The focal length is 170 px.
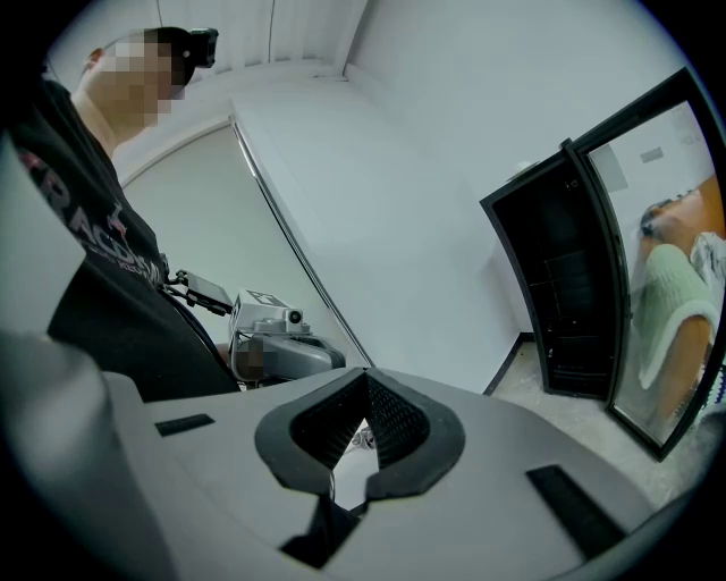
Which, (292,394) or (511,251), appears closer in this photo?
(292,394)

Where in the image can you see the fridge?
(567, 291)

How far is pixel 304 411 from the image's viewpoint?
61 mm

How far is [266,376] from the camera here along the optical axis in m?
0.155

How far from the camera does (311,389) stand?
7.9 centimetres

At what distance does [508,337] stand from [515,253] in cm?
68.4

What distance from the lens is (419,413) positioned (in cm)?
6.2

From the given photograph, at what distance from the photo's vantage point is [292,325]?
20.1 cm

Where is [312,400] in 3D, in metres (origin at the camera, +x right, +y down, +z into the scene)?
(-0.024, 0.052, 0.069)

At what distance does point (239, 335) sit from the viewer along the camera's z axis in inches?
6.86

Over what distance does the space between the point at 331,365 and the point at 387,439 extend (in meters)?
0.073

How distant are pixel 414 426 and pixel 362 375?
1.71 inches

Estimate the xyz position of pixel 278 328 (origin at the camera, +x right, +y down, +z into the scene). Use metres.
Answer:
(-0.104, 0.049, 0.192)

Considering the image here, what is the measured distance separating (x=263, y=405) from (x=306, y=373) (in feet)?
0.284

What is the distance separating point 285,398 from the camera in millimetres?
67

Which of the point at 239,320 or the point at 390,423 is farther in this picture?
the point at 239,320

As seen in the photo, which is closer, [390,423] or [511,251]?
[390,423]

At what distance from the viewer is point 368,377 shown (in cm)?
9.8
